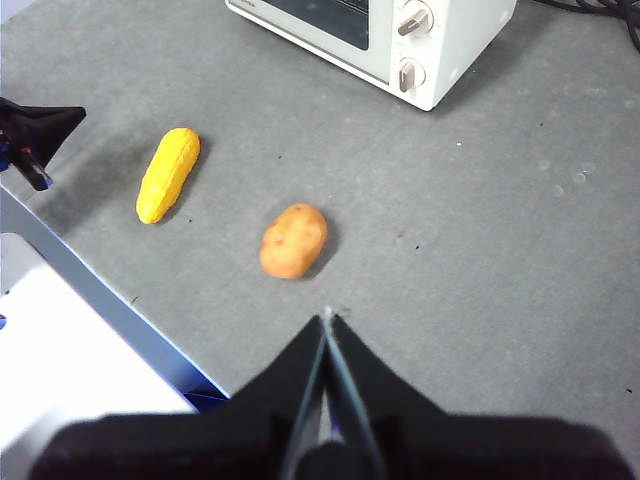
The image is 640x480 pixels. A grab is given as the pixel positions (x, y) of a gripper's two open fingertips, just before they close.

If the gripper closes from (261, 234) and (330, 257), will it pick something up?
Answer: Yes

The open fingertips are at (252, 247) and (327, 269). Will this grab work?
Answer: Yes

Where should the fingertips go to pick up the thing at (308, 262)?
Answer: [[267, 224], [324, 267]]

